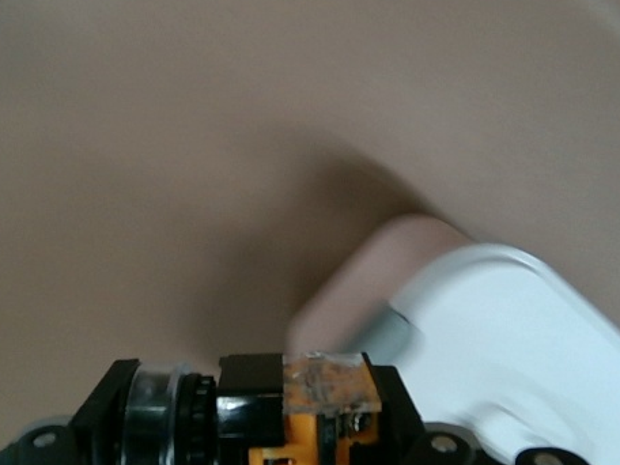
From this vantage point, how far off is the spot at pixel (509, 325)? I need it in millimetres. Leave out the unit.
365

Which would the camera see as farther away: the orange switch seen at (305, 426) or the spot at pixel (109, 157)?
spot at pixel (109, 157)

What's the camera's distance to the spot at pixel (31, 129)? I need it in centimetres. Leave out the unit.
40.8

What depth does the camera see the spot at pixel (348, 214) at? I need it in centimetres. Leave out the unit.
48.1

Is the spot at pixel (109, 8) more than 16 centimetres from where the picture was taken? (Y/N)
Y

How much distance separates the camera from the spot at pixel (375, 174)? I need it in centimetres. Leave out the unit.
47.2

